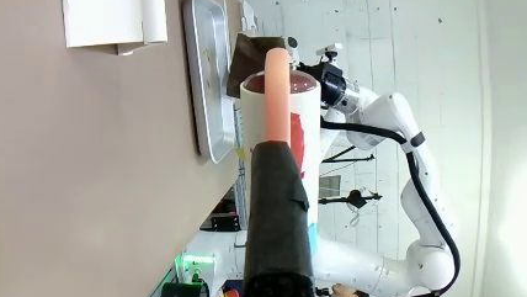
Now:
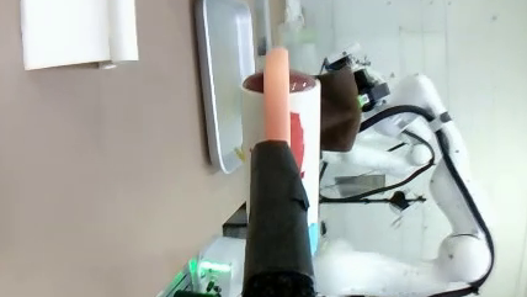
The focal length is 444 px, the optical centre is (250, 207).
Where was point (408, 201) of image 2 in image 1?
[364, 199]
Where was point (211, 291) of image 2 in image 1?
[196, 282]
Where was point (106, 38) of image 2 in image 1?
[138, 22]
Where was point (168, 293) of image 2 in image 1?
[157, 286]
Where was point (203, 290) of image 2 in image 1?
[189, 281]
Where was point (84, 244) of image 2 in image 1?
[110, 216]
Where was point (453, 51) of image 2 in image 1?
[400, 54]
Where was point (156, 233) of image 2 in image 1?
[163, 214]
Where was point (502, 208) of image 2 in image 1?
[454, 204]
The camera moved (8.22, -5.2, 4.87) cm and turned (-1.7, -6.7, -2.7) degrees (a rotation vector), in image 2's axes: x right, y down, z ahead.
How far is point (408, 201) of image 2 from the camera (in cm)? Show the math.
Same point in image 1: (364, 199)
Lens distortion: too large to triangulate
Depth ≈ 244.7 cm
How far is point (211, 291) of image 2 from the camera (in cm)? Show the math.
Same point in image 1: (196, 282)
Lens distortion: small
Corrected for the turn = (196, 282) rotated by (1.7, 6.7, 2.7) degrees = (245, 267)
Disparity in x = 245 - 211 = 34 px
Pixels from centre = 245 - 250 = -5 px
Depth = (focal length * move right - pixels from centre * move ahead) / disparity = (444 * 8.22 - (-5) * 4.87) / 34 = (3649.68 - (-24.35)) / 34 = 3674.03 / 34 = 108.1 cm
